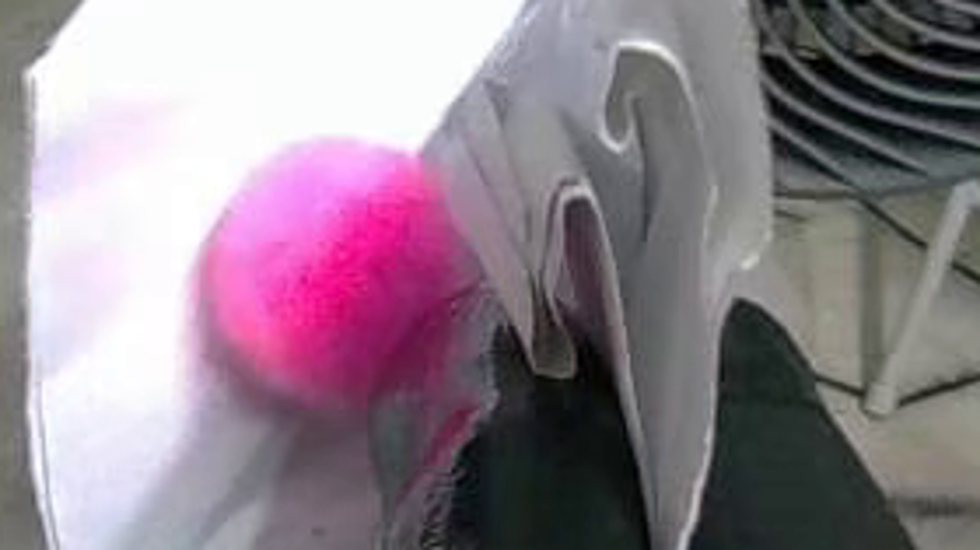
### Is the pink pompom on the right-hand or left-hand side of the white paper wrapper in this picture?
left

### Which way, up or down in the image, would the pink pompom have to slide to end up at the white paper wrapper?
up

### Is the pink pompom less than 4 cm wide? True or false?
true

